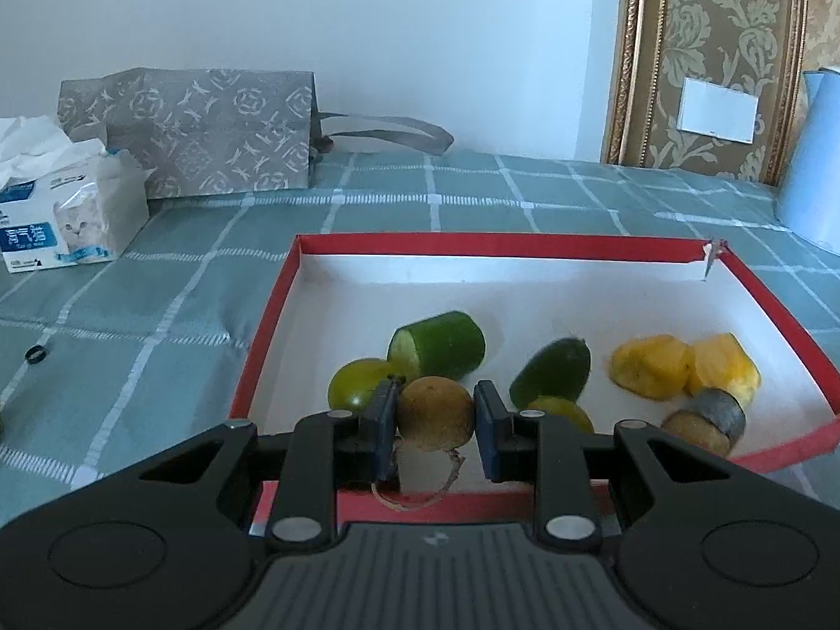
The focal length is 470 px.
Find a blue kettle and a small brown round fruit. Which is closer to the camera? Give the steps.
Blue kettle: pixel (832, 204), depth ≈ 42.1 cm
Small brown round fruit: pixel (434, 406), depth ≈ 13.0 cm
Depths: 13.0 < 42.1
Closer: small brown round fruit
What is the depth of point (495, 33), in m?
0.660
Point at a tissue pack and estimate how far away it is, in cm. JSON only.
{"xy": [81, 212], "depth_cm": 28.5}
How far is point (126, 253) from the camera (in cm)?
33.1
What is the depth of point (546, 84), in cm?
70.8
